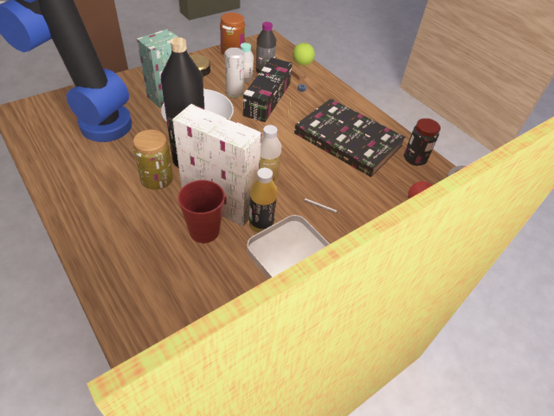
Query: Do you think the bottle at [265, 46] or the jar at [421, 141] is closer to the camera?
1: the bottle
2: the jar
Result: 2
Query: Quick one: depth of the spot at pixel [178, 328]?
1: 2.62 m
2: 0.80 m
3: 1.44 m
Result: 2
Query: what depth is the spot at pixel [88, 76] at
1: 3.24 m
2: 1.01 m
3: 1.81 m
4: 5.81 m
Result: 2
Query: If you measured from the camera, would the tray at [284, 244] or the spot at pixel [119, 96] be closer?
1: the spot at pixel [119, 96]
2: the tray at [284, 244]
Result: 2
